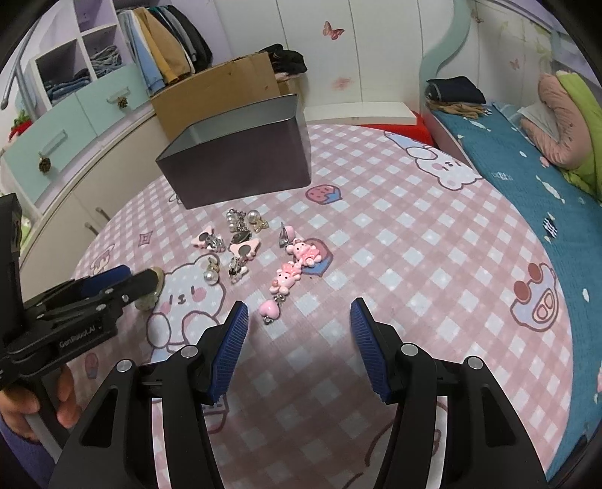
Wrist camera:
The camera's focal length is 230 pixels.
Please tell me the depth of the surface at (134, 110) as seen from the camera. The surface at (134, 110) sits about 72.2cm away.
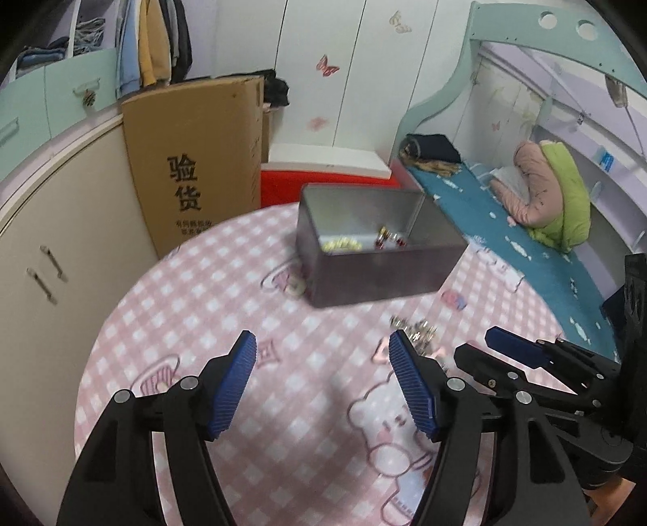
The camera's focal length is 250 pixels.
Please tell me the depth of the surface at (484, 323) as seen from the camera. The surface at (484, 323) sits about 23.1cm away.
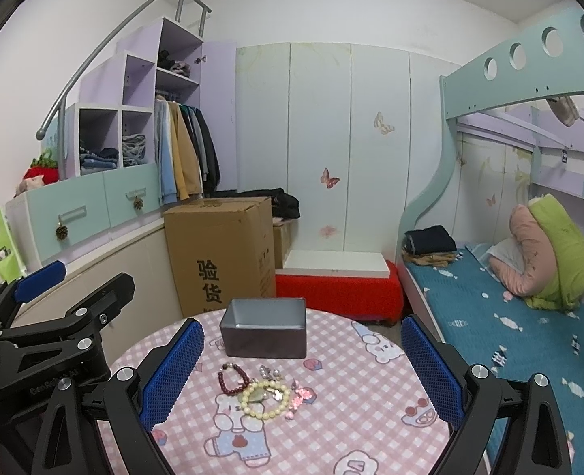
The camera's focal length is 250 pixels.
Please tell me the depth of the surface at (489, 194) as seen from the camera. The surface at (489, 194) sits about 140.4cm away.
